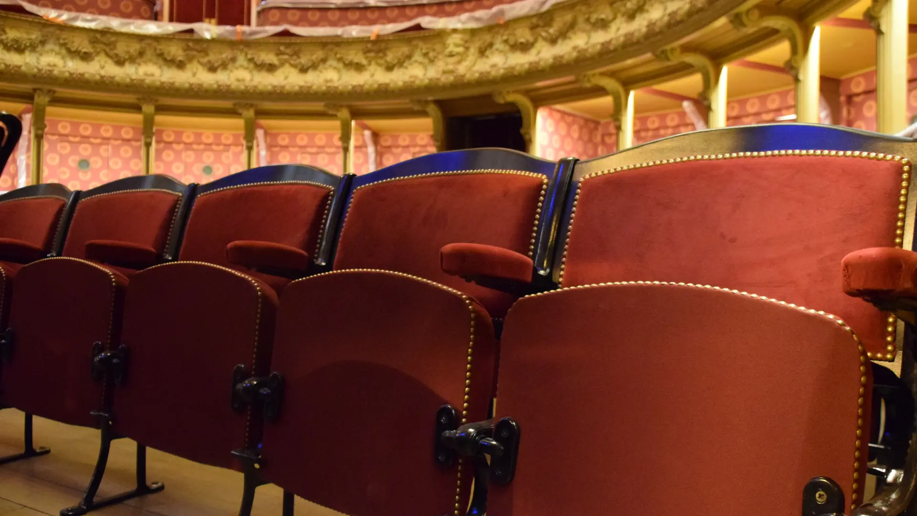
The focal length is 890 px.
How far is the theater seat at (218,311) from me, looking through this camera?
A: 1.76 m
B: 1.21 m
Answer: A
Report the depth value at the red velvet seat back at (440,221).
A: 1.88 m
B: 0.39 m
C: 0.86 m
D: 4.11 m
Answer: A
